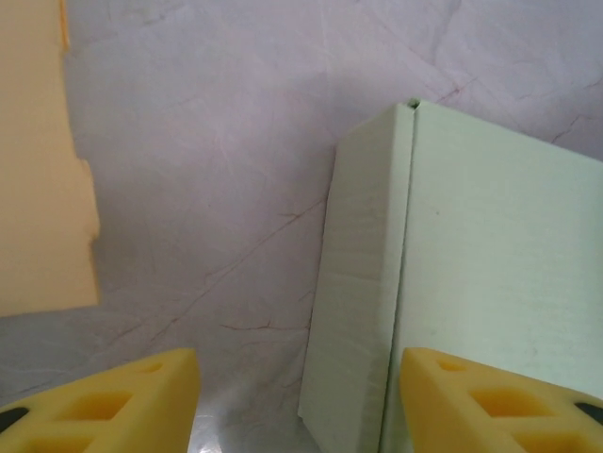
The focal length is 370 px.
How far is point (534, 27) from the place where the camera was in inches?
7.24

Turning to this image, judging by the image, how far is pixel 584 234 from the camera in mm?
126

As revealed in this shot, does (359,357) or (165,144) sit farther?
(165,144)

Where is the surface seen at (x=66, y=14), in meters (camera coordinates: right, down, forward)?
(-0.069, -0.064, 0.111)

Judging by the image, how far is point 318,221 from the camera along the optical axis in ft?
0.44

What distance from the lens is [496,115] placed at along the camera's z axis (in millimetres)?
171

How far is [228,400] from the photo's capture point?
0.12 metres

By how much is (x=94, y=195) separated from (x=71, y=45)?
0.151ft

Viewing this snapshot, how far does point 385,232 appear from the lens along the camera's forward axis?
0.10 m

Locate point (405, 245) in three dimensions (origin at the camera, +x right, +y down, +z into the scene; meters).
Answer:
(0.029, 0.005, 0.098)

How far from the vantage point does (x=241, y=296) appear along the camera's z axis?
124 millimetres

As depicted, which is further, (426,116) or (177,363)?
(426,116)

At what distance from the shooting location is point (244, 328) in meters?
0.12

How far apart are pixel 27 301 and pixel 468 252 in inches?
4.94

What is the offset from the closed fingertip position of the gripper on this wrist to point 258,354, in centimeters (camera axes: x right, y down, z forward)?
(-1.3, 0.7, 3.2)

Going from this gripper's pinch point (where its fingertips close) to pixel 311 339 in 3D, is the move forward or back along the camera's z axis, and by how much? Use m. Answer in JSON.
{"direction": "forward", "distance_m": 0.036}

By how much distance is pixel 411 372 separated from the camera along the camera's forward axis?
0.279 ft

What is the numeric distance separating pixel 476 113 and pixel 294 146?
9.1 centimetres

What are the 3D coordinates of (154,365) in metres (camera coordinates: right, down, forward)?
(-0.031, 0.030, 0.080)

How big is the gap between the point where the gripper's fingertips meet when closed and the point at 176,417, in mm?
30

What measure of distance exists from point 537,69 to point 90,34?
0.20 m

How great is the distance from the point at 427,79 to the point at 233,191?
98 millimetres

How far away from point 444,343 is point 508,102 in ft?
0.43

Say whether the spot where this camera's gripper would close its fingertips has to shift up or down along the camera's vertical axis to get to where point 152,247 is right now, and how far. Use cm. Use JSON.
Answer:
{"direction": "up", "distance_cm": 2.9}

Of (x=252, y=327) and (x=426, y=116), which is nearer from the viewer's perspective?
(x=426, y=116)
